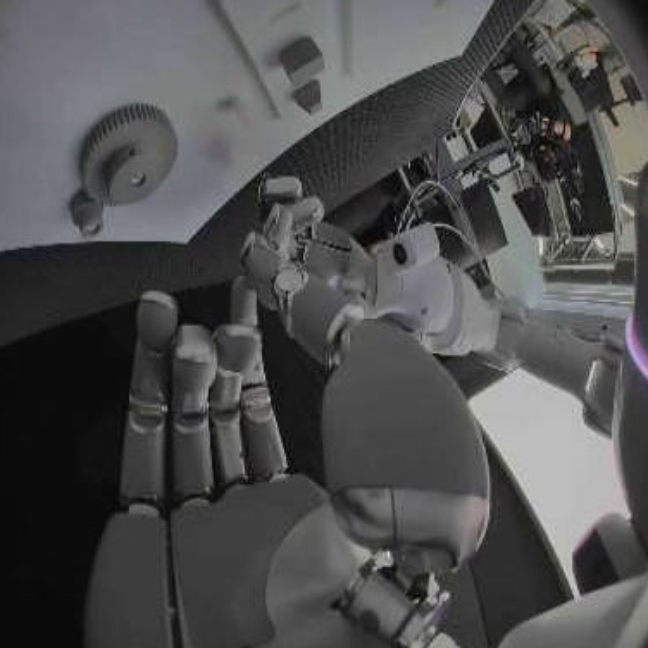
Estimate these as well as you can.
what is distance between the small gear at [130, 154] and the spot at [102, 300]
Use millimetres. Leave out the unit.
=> 212
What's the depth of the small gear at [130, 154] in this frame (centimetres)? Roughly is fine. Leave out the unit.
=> 8
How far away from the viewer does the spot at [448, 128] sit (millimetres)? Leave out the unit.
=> 425
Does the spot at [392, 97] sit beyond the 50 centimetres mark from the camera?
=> No.
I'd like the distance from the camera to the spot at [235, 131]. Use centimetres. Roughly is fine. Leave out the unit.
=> 15
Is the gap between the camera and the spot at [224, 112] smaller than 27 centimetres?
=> Yes.
